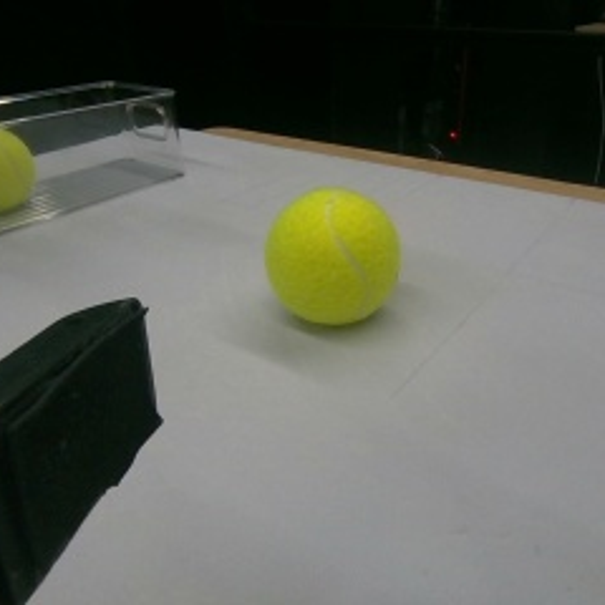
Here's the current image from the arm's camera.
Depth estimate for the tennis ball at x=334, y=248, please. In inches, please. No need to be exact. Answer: Roughly 9 in.
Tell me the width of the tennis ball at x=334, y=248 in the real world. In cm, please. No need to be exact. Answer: Roughly 6 cm.
